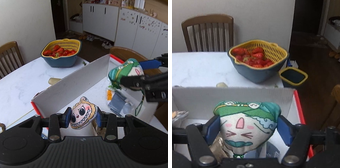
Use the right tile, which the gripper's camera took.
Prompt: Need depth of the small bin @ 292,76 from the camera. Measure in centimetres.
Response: Roughly 135.5 centimetres from the viewpoint.

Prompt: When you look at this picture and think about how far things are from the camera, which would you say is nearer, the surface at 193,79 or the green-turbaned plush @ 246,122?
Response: It's the green-turbaned plush @ 246,122.

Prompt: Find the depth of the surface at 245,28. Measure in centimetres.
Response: The camera is 122.1 centimetres from the surface at 245,28.

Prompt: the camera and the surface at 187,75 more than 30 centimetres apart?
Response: yes

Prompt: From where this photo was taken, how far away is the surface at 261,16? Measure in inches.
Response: I'd say 45.5 inches.

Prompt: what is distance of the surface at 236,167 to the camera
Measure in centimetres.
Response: Its depth is about 5.2 centimetres.

